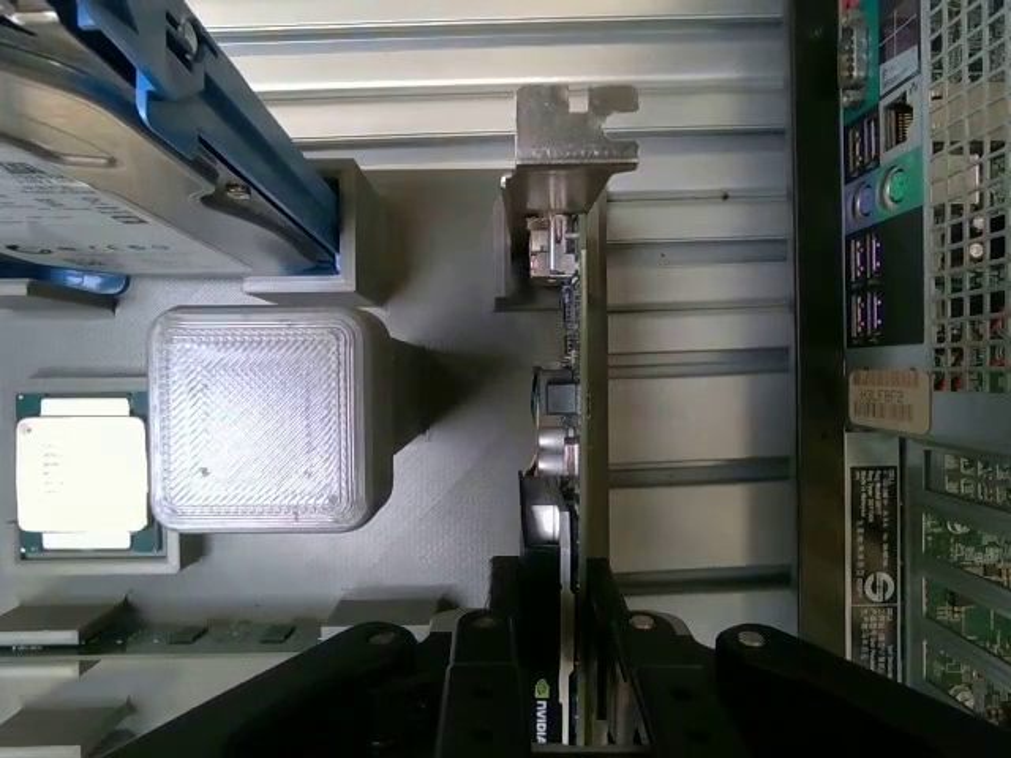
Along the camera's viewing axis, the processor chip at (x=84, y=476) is 19.9cm out.
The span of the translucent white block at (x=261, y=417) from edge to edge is 3.1cm.
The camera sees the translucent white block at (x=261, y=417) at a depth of 7.6cm.
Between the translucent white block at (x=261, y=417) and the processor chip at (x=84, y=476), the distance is 16.4cm.
